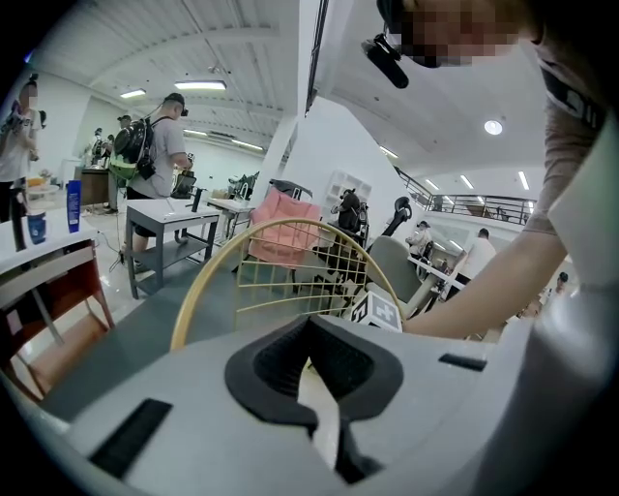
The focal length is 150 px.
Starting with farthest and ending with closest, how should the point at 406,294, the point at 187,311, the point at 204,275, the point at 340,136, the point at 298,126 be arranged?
the point at 340,136
the point at 298,126
the point at 406,294
the point at 204,275
the point at 187,311

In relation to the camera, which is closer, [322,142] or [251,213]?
[251,213]

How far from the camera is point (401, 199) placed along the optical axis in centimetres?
103.8

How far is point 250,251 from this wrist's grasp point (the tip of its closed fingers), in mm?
1252

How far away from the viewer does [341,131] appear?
10.036 feet

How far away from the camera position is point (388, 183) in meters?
3.451

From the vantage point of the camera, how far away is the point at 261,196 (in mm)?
2473

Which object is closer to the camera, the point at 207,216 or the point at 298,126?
the point at 207,216

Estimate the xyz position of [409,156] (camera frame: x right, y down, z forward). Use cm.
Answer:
(553.6, -476.4, 623.5)

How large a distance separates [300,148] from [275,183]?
1729 mm

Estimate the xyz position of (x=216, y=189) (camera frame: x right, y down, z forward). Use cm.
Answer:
(-353.0, -211.5, 488.9)

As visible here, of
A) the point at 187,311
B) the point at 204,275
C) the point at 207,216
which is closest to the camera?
the point at 187,311

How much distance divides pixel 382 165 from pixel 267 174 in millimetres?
2985

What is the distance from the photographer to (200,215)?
965 millimetres

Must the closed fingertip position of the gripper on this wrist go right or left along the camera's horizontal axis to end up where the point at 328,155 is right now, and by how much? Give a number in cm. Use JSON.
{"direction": "right", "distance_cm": 49.0}

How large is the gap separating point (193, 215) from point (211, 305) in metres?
0.649

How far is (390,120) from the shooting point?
474.6 centimetres

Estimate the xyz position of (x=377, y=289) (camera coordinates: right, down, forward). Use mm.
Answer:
(473, 305, 903)

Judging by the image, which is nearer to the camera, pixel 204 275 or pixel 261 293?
pixel 204 275

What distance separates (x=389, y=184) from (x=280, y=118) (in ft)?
10.280

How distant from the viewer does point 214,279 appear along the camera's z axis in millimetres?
1091

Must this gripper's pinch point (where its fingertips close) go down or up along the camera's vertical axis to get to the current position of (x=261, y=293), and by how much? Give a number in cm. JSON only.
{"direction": "down", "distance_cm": 37.4}

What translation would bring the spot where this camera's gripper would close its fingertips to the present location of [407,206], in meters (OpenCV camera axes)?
(0.845, -0.371, 0.968)

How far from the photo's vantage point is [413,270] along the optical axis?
24.98 inches

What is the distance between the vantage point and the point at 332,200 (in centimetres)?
335.5

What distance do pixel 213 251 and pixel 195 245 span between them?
0.432 meters

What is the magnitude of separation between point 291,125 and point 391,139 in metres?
6.623
